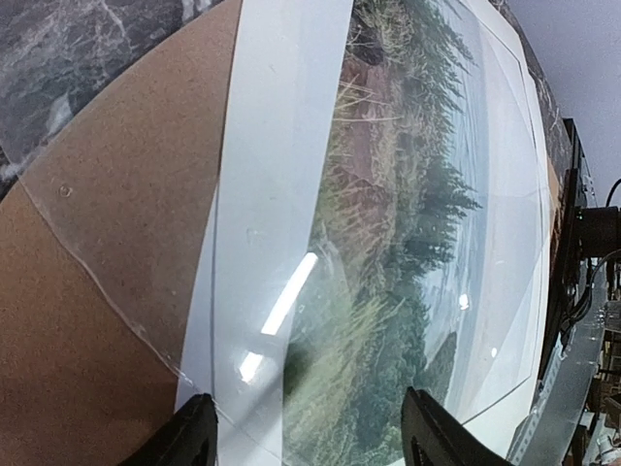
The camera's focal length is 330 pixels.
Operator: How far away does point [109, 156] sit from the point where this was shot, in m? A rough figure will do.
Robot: 0.09
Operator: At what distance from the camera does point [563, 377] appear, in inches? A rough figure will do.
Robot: 13
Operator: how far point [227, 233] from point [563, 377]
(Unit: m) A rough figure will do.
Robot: 0.48
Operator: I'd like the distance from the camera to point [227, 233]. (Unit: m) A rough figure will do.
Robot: 0.10
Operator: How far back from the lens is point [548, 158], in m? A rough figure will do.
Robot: 0.28
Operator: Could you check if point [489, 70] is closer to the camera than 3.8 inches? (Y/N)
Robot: N
